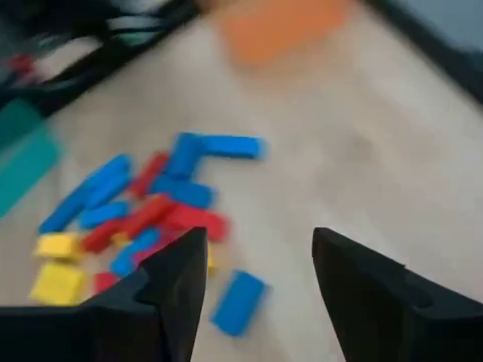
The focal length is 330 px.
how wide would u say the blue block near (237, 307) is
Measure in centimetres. 3.5
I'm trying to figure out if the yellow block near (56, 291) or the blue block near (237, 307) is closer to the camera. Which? blue block
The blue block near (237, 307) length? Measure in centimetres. 6.0
